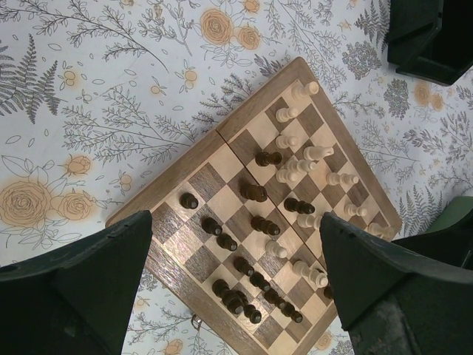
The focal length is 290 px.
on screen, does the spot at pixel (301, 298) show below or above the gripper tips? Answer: below
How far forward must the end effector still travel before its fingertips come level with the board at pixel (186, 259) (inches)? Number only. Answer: 1.9
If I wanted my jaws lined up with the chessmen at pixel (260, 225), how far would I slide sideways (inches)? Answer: 1.0 right
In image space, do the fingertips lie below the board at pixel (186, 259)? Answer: no
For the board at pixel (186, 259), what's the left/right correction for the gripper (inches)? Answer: 2.0 left
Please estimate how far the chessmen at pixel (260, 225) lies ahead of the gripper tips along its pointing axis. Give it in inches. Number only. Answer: 3.2
